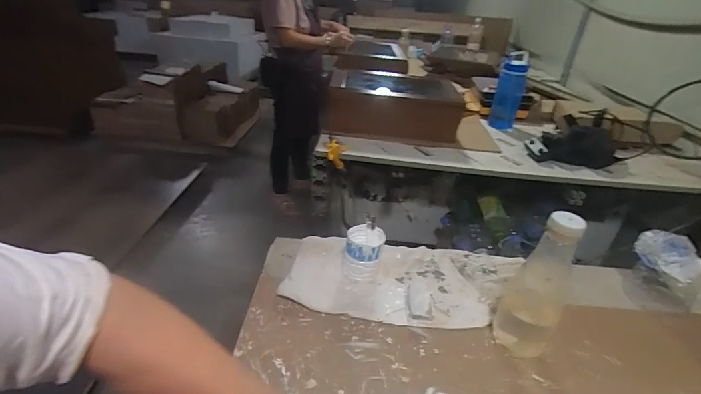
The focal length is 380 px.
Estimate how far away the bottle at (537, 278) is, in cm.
52.7
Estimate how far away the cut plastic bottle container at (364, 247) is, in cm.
67.7
